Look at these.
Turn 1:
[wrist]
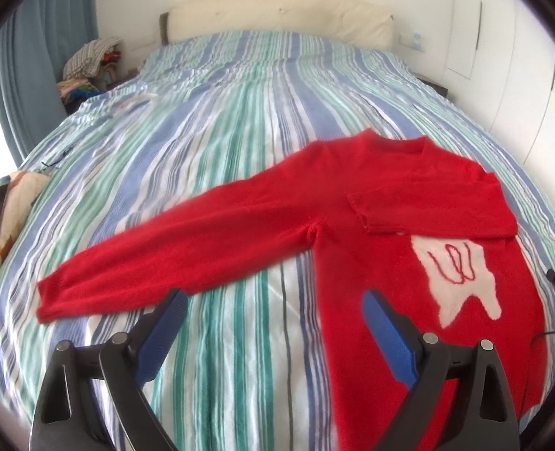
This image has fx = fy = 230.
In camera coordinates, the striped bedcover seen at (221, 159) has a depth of 31 centimetres.
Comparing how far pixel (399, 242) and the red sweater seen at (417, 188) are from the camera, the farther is the red sweater seen at (417, 188).
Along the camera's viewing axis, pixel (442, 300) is 17 centimetres out.
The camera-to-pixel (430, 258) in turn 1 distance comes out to 21 centimetres.
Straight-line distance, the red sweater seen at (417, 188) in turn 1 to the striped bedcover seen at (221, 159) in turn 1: 28 centimetres.
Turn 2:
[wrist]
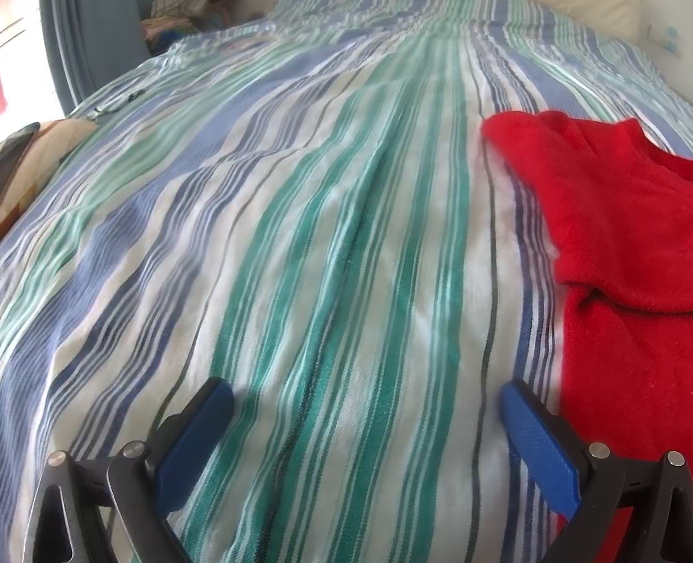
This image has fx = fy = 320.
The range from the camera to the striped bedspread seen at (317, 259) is 13 centimetres.
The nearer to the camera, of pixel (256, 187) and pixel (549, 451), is pixel (549, 451).
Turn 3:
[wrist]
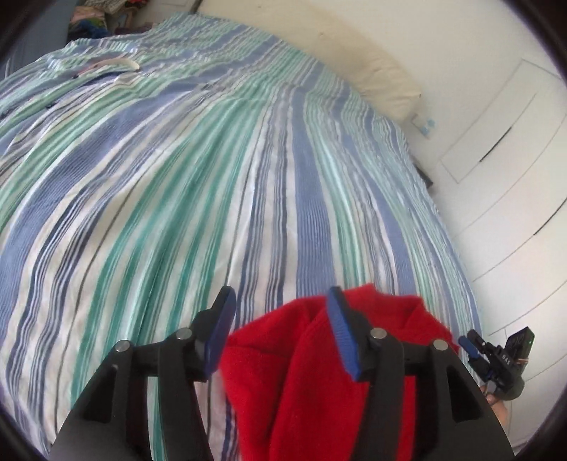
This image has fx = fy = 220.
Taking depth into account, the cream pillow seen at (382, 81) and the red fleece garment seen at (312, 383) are 162 centimetres apart.
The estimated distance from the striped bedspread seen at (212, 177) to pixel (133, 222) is 12 centimetres.
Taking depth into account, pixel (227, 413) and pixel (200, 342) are 11 centimetres apart.
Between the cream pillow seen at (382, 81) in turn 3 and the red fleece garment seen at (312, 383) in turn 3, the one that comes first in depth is the red fleece garment.
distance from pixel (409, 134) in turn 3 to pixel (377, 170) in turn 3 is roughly 135 centimetres
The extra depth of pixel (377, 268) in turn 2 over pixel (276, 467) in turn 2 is 4 centimetres.
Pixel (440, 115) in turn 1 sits 53 centimetres from the camera.
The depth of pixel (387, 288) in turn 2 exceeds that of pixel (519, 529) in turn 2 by 6 centimetres.
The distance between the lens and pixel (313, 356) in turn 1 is 15 centimetres.
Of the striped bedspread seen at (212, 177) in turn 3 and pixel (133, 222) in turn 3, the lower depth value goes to pixel (133, 222) in turn 3.
